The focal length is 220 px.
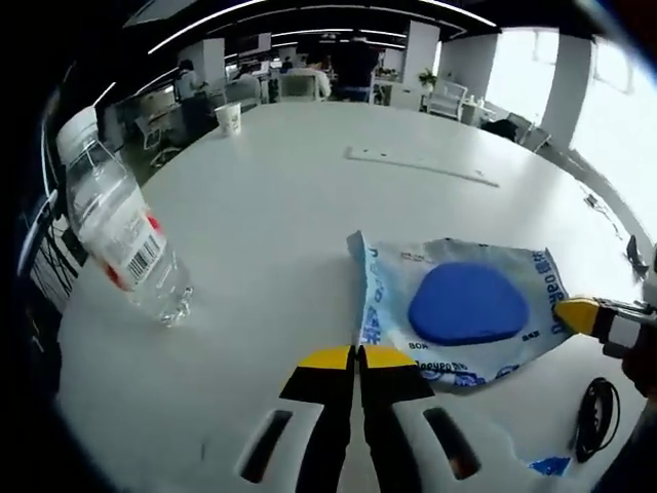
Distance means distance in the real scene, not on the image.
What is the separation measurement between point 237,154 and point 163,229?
21.6 cm

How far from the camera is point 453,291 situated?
0.487ft

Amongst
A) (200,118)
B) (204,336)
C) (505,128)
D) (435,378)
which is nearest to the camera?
(435,378)

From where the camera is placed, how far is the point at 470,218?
0.833ft

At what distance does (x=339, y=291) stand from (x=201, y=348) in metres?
0.12

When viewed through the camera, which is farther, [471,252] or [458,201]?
[458,201]

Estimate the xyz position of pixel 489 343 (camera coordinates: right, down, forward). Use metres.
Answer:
(0.102, 0.066, 0.124)

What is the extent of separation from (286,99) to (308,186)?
234.9 centimetres

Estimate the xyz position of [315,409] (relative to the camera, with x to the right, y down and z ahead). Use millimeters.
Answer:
(-12, 54, 60)

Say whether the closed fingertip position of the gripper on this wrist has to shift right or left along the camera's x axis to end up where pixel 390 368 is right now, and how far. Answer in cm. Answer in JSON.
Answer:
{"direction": "right", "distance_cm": 2.1}

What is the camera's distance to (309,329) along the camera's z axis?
0.15 m

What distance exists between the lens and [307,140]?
39.3 cm

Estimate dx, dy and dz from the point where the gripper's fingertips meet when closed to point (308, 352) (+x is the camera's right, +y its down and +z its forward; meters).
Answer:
(-0.026, 0.019, 0.014)

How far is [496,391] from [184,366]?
24.5cm

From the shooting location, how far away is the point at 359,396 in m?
0.11

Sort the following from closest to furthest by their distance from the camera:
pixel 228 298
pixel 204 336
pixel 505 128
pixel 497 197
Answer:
1. pixel 204 336
2. pixel 228 298
3. pixel 497 197
4. pixel 505 128

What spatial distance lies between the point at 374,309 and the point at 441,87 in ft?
10.61

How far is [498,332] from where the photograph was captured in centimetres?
12.5

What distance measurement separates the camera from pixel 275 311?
0.16 meters

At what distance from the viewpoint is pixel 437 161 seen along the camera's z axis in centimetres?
36.7

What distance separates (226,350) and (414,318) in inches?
5.53

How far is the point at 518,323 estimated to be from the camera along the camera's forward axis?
0.13 m

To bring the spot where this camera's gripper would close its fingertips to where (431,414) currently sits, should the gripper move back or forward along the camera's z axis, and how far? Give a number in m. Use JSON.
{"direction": "back", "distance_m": 0.071}

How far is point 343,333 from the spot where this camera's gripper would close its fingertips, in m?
0.03

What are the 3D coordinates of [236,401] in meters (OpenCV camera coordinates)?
(-0.077, 0.101, 0.108)

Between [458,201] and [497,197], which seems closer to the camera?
[458,201]
